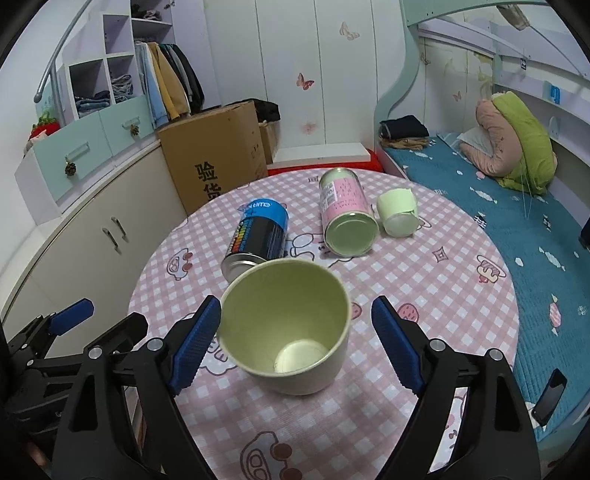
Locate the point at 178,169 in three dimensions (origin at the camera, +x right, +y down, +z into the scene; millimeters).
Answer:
(-607, -366, 1040)

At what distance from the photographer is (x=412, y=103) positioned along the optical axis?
52.60 inches

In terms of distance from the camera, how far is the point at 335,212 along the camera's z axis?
267mm

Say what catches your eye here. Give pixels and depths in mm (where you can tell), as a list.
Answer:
- bed (519, 240)
- pink checked table (425, 280): 244 mm
- small green cup (398, 215): 277 mm
- pale green cup (291, 332): 192 mm
- cardboard box (213, 161): 1012 mm
- pink can (346, 217): 257 mm

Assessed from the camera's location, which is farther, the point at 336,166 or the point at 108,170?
the point at 336,166

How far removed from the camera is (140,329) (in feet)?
0.385

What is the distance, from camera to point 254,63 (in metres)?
1.238

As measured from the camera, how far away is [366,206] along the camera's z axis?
0.269m

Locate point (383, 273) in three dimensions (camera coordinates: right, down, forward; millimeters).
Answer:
(108, 41, 264)

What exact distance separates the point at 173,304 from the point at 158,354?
0.770 feet

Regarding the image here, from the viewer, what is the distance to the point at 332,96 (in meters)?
1.396

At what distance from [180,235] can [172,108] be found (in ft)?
3.407

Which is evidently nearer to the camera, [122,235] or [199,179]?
[122,235]

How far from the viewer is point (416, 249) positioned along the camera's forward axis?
28.5 cm

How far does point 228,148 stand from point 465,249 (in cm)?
99.4

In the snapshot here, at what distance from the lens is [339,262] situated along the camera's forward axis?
290mm

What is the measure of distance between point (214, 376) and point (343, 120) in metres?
1.729

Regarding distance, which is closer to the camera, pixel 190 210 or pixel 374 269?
pixel 374 269
